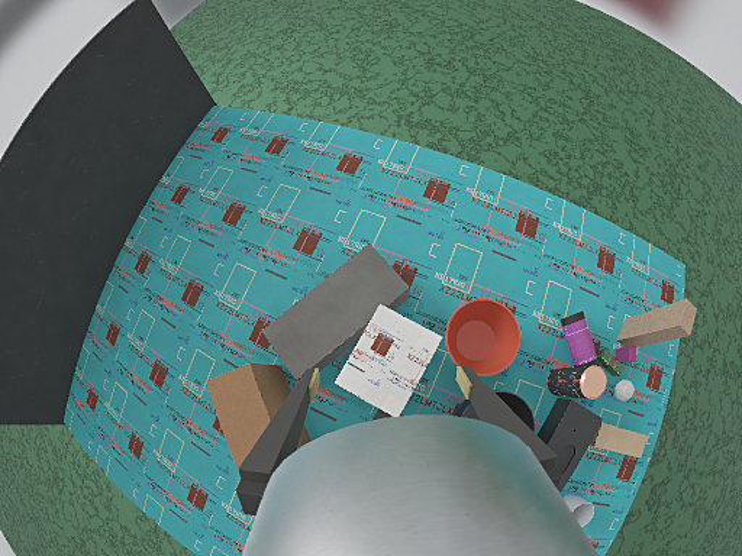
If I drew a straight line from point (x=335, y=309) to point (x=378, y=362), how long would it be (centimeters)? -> 18 centimetres
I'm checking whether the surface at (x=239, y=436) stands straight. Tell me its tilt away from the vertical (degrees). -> 90 degrees
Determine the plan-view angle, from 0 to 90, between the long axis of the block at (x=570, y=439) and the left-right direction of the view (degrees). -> 56 degrees
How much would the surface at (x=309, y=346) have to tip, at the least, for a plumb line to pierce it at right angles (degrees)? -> 0 degrees
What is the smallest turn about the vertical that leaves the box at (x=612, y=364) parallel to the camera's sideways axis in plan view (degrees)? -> 43 degrees
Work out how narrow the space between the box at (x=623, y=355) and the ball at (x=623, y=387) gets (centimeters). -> 4 centimetres
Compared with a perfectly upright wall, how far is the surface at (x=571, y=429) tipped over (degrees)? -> 90 degrees
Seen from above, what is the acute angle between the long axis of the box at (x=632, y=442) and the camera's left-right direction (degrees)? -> 23 degrees
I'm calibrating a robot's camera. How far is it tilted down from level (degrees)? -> 73 degrees
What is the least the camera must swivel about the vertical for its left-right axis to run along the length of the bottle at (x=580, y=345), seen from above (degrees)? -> 76 degrees
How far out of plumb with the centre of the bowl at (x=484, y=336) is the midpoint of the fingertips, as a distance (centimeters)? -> 15 centimetres
